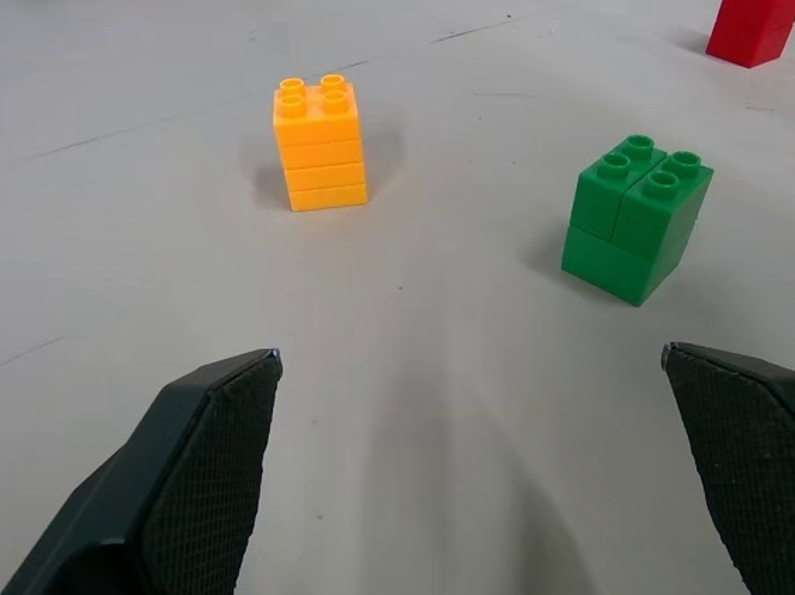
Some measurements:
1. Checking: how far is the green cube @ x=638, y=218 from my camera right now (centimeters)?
17.0 centimeters
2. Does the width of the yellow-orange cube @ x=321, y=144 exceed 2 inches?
No
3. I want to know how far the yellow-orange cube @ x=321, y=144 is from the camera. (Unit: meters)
0.215 meters
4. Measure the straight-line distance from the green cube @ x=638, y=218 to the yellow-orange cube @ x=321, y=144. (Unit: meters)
0.121 meters
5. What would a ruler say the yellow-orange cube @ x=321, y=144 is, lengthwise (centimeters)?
5.0 centimeters
